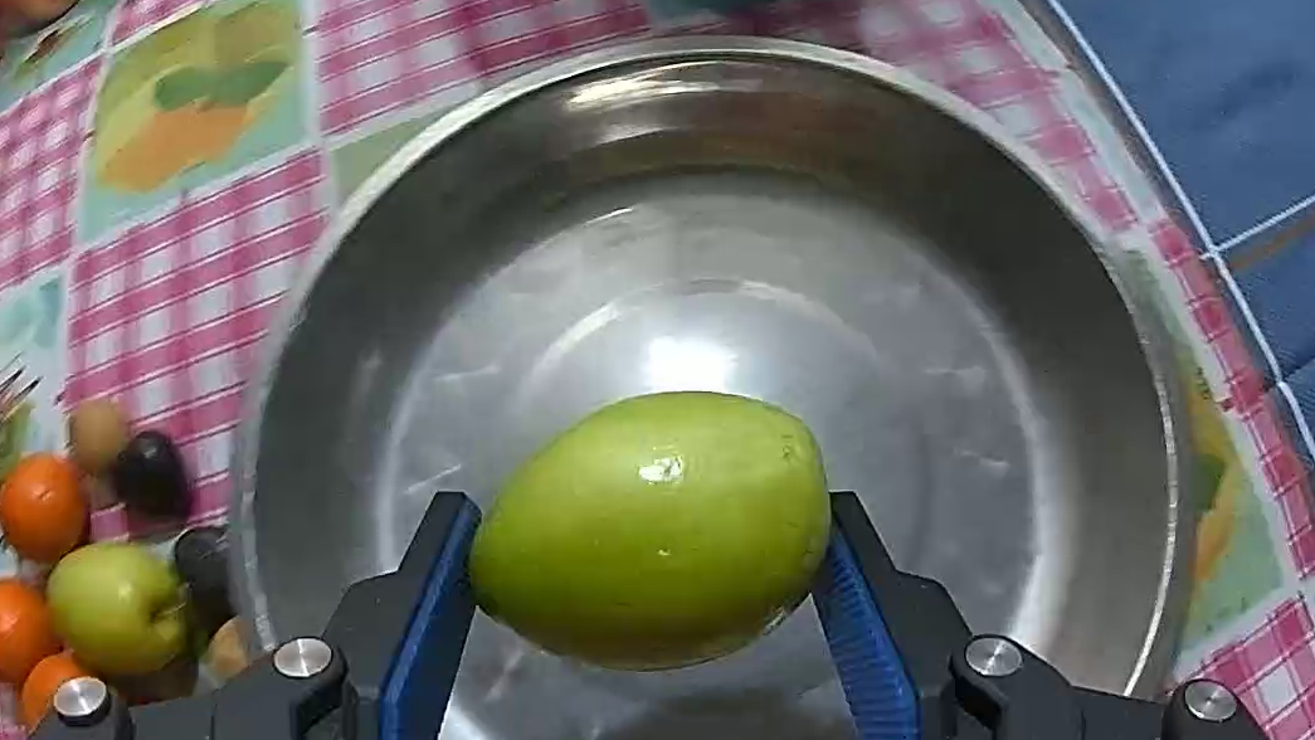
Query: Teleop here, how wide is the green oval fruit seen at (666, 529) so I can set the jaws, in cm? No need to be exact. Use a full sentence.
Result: For the green oval fruit seen at (666, 529), the width is 5 centimetres.
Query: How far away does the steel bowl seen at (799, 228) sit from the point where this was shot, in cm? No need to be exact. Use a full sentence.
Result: In camera coordinates, the steel bowl seen at (799, 228) has a depth of 22 centimetres.
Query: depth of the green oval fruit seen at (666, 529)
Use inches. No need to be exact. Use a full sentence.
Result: The camera is separated from the green oval fruit seen at (666, 529) by 4 inches.
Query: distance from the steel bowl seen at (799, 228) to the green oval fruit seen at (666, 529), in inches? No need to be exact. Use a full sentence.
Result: The real-world distance between the steel bowl seen at (799, 228) and the green oval fruit seen at (666, 529) is approximately 6 inches.
